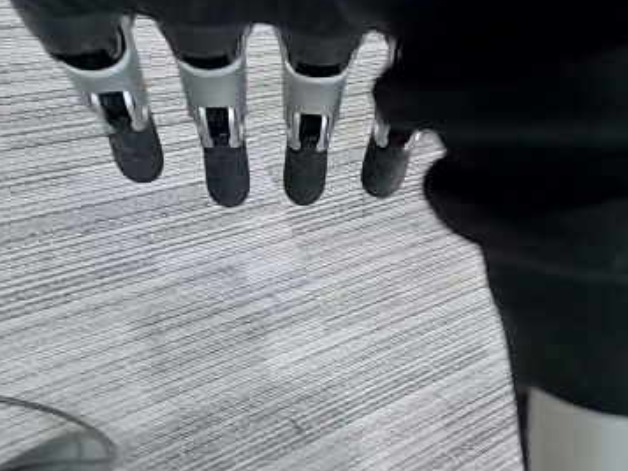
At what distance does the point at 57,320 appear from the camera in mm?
516

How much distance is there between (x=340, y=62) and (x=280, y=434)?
49.4 centimetres

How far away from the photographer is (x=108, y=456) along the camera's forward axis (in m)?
0.502

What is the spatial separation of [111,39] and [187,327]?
18.59 inches

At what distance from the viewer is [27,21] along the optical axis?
0.308 feet

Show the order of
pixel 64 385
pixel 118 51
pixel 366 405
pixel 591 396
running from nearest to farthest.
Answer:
pixel 591 396
pixel 118 51
pixel 64 385
pixel 366 405

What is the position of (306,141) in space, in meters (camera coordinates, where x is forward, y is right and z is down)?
(0.182, -0.002, -0.030)

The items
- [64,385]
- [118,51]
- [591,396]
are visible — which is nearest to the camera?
[591,396]

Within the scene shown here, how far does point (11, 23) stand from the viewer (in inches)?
22.07

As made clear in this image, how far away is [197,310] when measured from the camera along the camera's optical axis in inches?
22.29

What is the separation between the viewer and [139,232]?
0.565 meters

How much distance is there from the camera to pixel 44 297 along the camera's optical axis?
51.7 cm

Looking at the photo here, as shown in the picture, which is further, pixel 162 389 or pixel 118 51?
pixel 162 389

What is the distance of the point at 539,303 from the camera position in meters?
0.064

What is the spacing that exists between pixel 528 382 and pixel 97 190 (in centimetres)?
55.1

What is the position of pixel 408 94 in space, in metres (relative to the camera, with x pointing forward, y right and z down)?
(0.063, 0.011, -0.016)

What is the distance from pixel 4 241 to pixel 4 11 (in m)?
0.232

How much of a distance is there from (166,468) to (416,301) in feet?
1.132

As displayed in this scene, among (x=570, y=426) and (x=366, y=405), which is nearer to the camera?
(x=570, y=426)

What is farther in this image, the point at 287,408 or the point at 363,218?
the point at 363,218

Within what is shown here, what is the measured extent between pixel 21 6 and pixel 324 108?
95 mm

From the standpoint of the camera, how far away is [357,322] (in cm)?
63.8

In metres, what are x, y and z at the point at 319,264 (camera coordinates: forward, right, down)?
(0.637, 0.006, 0.034)
